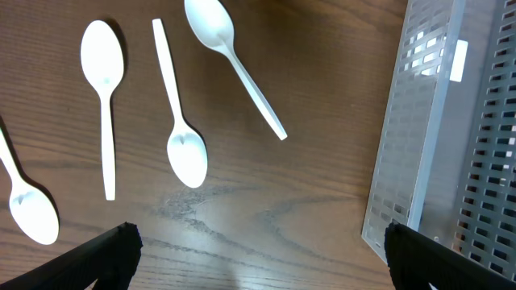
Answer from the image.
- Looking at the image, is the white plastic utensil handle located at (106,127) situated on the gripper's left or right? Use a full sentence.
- The white plastic utensil handle located at (106,127) lies to the gripper's left.
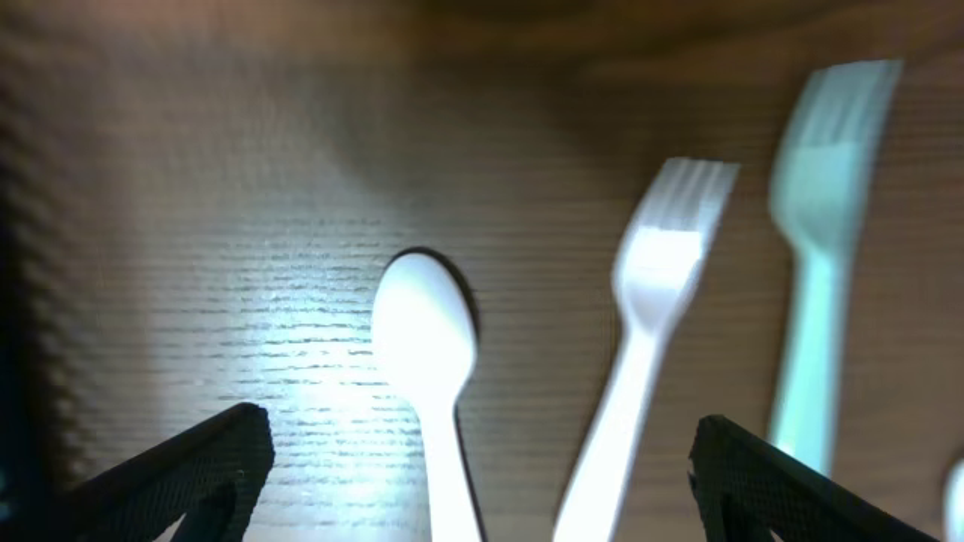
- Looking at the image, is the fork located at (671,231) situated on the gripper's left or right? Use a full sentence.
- The fork located at (671,231) lies to the gripper's right.
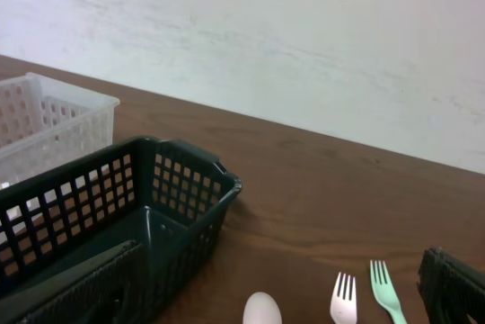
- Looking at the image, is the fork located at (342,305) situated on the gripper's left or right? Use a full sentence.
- The fork located at (342,305) lies to the gripper's right.
